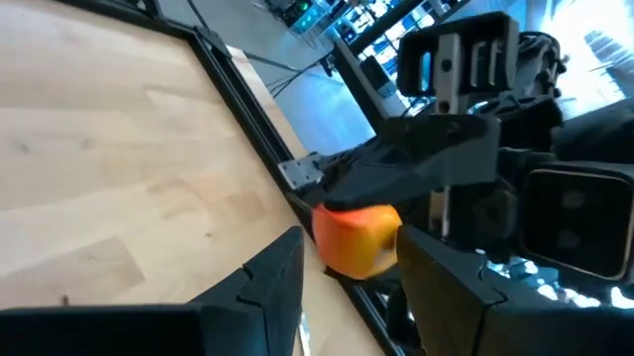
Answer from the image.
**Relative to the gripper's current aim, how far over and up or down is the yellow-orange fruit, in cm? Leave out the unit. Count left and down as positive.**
[-0.2, -0.3]

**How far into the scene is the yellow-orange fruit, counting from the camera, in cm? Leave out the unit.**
10.5

